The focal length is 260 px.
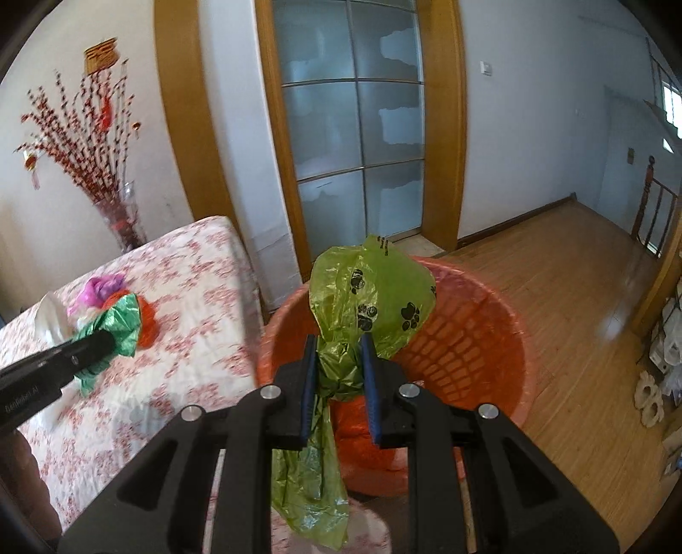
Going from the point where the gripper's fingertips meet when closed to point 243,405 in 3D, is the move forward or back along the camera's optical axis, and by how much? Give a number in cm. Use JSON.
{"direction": "back", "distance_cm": 6.1}

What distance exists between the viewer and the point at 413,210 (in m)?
1.70

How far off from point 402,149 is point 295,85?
734 millimetres

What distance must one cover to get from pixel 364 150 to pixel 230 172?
30.99 inches

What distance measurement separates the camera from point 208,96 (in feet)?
2.09

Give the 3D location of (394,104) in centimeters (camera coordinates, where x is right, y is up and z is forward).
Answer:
(31.3, 98.4, 121.7)

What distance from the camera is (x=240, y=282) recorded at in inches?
13.51

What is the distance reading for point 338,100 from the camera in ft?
3.60

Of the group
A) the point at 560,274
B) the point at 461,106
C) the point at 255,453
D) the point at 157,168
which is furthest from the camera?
the point at 560,274

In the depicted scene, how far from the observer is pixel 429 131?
52.08 inches

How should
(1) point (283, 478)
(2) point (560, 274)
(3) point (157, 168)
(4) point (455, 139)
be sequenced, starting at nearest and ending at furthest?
(1) point (283, 478)
(3) point (157, 168)
(4) point (455, 139)
(2) point (560, 274)

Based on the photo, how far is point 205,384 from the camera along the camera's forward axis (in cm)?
20.4

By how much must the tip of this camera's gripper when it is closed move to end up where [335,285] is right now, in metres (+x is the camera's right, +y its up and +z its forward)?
(-0.003, 0.033, 0.014)

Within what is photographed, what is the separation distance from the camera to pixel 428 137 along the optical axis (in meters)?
1.36

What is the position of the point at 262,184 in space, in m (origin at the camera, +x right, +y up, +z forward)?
(-0.288, 0.356, 0.914)

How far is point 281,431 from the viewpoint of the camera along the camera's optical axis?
0.06 metres

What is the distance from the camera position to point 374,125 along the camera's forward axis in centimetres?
125.5

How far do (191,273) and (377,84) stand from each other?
1.36 m

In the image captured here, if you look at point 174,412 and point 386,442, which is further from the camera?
point 174,412

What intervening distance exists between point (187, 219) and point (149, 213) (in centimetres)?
16.0

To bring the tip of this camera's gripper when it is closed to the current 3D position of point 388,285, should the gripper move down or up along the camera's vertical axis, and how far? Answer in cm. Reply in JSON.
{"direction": "up", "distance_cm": 3.3}

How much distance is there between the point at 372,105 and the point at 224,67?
835 mm

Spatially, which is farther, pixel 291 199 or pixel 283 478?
pixel 291 199

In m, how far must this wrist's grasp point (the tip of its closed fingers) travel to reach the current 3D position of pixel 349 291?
0.03

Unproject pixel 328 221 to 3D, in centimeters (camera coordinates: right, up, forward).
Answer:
(-6.0, 32.8, 147.7)

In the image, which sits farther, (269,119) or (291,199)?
(291,199)

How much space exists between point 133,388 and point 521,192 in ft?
7.96
